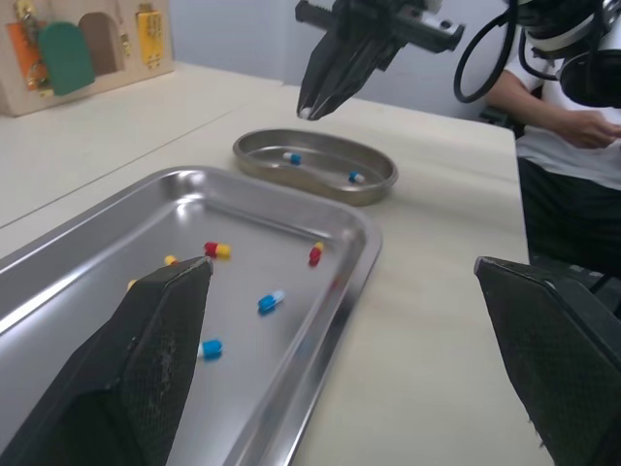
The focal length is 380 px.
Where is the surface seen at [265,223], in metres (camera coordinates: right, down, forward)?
(-0.040, -0.008, 0.330)

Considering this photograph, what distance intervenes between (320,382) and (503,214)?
29.3 cm

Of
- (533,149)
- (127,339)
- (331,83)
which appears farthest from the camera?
(533,149)

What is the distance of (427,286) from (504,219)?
15.2cm

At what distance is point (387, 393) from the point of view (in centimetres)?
20.9

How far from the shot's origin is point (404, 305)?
0.27 metres

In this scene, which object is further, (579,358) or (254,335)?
(254,335)

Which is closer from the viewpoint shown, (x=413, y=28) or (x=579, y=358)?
(x=579, y=358)

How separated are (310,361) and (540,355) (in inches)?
5.33

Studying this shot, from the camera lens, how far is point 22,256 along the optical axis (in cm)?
23.4

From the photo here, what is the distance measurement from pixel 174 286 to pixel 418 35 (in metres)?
0.22

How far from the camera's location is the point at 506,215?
38.7 centimetres

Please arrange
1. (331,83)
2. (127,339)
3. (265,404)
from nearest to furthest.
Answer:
1. (127,339)
2. (265,404)
3. (331,83)

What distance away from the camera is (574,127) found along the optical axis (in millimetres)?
1006

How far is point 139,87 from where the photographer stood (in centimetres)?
60.3

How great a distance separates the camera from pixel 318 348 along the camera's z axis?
0.20 meters

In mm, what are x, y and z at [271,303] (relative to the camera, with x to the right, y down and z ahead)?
(-26, 45, 248)

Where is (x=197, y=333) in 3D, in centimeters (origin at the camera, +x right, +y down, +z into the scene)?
(-2.7, 2.3, 8.9)

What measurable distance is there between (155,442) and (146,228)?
0.27 m

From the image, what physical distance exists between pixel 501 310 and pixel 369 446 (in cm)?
13.0

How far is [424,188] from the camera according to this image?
415 millimetres

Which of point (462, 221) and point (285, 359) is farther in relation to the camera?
point (462, 221)

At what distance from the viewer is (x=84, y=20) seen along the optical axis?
502 mm
